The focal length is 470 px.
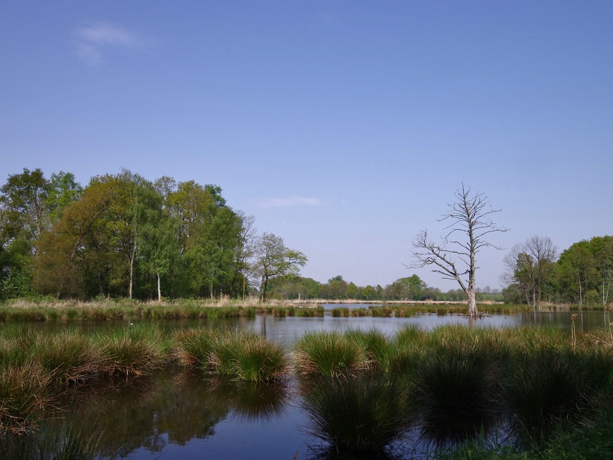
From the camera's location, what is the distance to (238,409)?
23.8ft

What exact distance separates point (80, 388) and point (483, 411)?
6.90 meters

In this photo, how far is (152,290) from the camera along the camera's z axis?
4455cm

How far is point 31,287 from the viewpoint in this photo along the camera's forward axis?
3781 cm

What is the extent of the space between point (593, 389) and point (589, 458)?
10.1ft

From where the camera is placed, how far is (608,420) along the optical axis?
4.59 m

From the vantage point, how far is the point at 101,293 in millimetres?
40917

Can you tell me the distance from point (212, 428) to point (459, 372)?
3642mm

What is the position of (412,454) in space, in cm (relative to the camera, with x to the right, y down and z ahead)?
(118, 249, 518)

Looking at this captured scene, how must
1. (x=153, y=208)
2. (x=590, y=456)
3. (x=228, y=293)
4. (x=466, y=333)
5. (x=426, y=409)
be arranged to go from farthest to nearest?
(x=228, y=293)
(x=153, y=208)
(x=466, y=333)
(x=426, y=409)
(x=590, y=456)

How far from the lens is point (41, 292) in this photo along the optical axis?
36.2 metres

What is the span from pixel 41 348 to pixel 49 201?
4377 cm

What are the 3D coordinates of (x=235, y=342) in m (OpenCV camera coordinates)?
(-1.52, 2.43, 10.12)

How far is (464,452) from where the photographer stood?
3.95 m

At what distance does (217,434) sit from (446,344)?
178 inches

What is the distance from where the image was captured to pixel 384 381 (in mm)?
6512

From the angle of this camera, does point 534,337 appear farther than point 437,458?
Yes

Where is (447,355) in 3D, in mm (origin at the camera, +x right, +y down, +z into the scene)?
(2284, 2030, 7517)

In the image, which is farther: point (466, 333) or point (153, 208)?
point (153, 208)

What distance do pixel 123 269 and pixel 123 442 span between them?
38.0 meters

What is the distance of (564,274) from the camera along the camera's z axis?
63834 mm

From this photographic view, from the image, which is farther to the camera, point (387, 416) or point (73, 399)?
point (73, 399)

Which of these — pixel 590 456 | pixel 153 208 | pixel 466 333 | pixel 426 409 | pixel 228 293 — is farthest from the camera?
pixel 228 293
